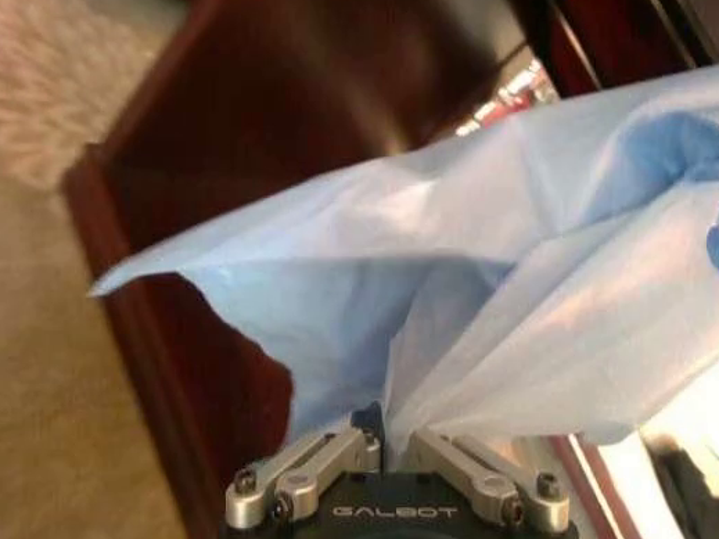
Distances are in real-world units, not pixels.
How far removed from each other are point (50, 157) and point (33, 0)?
0.795 feet

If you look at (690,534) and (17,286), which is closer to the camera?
(17,286)

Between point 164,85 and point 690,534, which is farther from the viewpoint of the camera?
point 690,534

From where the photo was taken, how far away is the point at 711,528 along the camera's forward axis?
1816 mm

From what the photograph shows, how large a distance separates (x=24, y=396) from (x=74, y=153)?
0.301 metres

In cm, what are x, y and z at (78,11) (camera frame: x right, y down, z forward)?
(-49.7, -34.1, 78.9)

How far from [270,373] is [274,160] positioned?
0.334 m

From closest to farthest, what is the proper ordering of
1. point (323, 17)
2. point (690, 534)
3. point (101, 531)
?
1. point (101, 531)
2. point (323, 17)
3. point (690, 534)

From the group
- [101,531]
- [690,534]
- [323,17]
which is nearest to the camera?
[101,531]

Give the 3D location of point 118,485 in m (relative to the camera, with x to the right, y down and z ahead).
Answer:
(-0.286, 0.192, 0.528)

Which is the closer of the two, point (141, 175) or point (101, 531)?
point (101, 531)

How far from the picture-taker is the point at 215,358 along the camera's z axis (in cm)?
62.5

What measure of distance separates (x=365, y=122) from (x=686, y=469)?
1870 mm

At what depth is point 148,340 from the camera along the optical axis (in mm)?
568

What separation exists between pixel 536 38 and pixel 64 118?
1160 millimetres

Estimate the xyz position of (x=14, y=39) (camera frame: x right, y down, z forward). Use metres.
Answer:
(-0.508, -0.254, 0.657)

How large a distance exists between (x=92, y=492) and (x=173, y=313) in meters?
0.180

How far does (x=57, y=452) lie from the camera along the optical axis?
1.605ft

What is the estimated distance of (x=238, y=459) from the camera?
1.935 ft

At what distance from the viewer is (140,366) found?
0.574m

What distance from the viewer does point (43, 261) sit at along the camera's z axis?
56.3cm

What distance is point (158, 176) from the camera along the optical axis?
668 mm

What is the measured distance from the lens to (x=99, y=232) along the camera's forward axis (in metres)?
0.586
